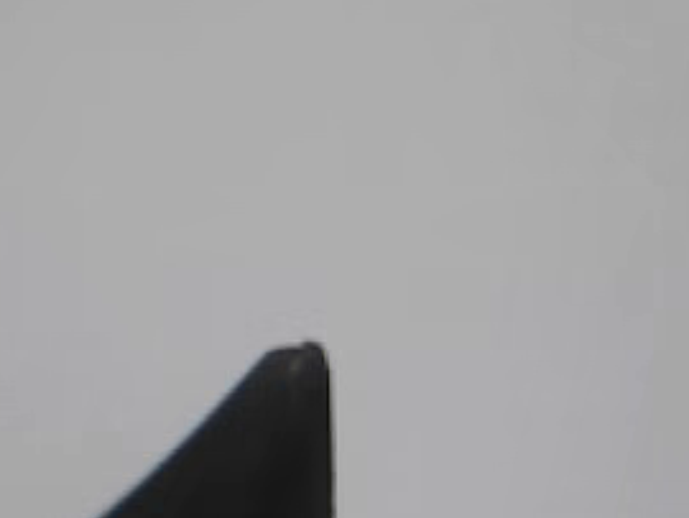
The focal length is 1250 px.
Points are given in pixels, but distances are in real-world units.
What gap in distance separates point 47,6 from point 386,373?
22.1 centimetres

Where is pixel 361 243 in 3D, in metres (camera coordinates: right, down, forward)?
(0.006, -0.005, 0.431)

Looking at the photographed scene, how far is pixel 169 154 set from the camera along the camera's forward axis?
0.461 m

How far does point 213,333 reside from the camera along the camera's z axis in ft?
1.362

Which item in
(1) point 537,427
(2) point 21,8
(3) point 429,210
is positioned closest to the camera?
(1) point 537,427

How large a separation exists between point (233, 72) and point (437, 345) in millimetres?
145

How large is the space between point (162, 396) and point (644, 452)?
0.148m

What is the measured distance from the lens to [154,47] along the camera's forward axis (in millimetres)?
495

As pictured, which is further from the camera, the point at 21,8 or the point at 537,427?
the point at 21,8

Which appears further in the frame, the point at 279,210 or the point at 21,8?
the point at 21,8

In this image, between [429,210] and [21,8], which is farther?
[21,8]

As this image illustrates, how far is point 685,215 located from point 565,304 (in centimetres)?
5.7

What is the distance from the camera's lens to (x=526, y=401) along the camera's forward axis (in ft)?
1.282

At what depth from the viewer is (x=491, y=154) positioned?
0.450 meters

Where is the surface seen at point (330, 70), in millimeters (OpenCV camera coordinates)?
(-6, -72, 481)

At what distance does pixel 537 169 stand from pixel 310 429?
34.4 cm

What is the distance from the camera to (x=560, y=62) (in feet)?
1.558

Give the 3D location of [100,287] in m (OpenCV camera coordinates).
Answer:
(-0.079, 0.008, 0.429)

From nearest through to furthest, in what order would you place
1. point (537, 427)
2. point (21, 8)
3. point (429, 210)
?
point (537, 427) < point (429, 210) < point (21, 8)

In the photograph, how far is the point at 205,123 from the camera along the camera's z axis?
46.8 centimetres

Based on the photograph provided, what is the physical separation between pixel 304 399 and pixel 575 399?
29.3 cm

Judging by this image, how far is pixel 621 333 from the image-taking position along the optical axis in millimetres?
402

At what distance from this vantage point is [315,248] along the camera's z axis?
0.431 m
